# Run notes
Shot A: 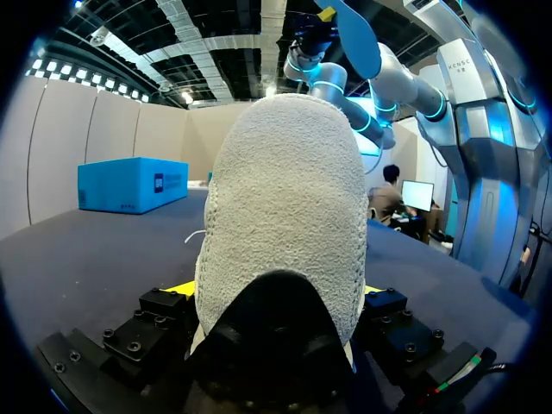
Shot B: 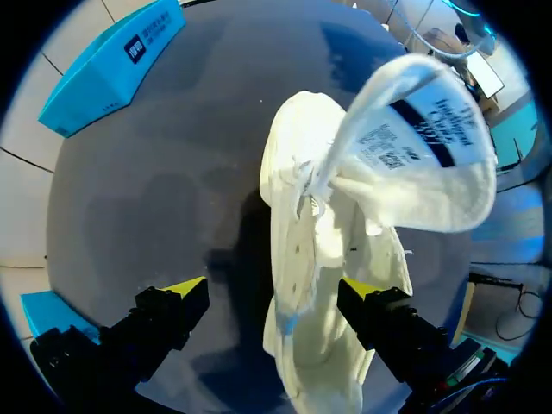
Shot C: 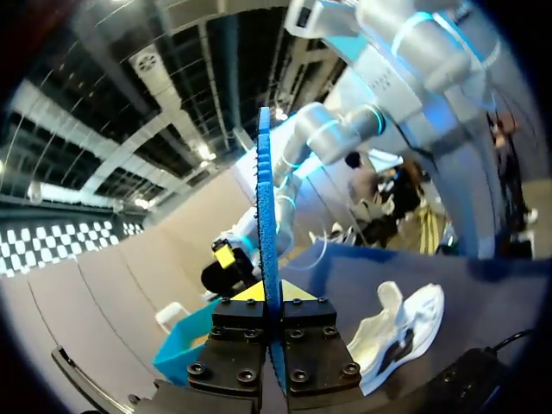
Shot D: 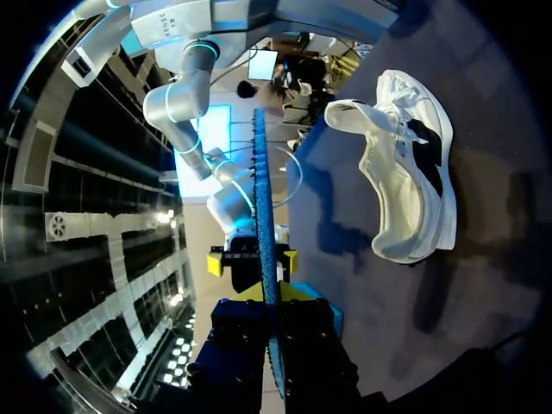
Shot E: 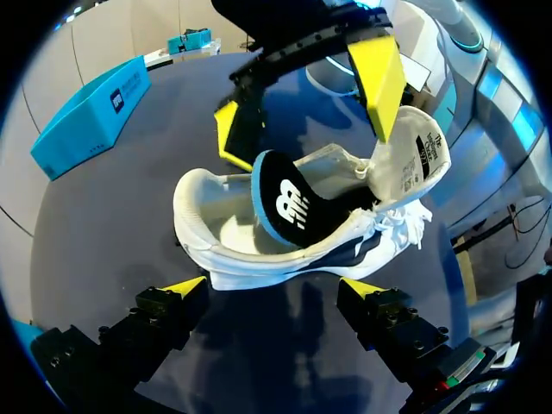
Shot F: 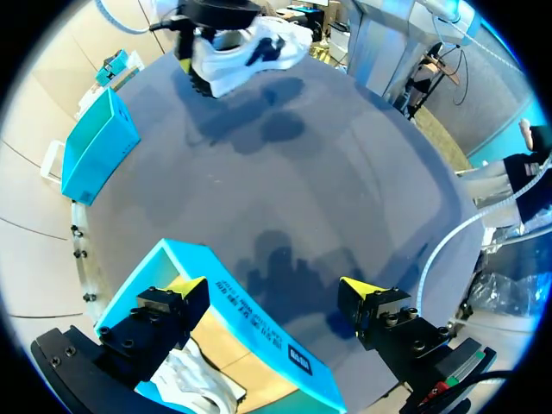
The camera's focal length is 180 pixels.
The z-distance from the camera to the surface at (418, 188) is 34.5 centimeters.
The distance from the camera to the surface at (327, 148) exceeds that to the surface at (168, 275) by 11.5 centimeters.
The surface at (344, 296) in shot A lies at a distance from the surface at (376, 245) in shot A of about 28.0 centimeters.
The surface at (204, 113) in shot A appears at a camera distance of 231.1 centimeters.
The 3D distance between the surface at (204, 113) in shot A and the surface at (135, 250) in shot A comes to 274.6 centimeters.
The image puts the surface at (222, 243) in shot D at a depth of 244.1 centimeters.
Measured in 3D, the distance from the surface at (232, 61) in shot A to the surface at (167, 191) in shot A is 564.7 centimeters.
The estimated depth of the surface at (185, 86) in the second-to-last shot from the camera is 39.6 centimeters.
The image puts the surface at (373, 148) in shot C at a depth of 63.5 centimeters.
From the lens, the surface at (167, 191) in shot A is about 51.1 centimeters away.
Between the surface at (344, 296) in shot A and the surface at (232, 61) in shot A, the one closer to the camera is the surface at (344, 296) in shot A.
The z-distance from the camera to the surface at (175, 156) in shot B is 19.4 centimeters.
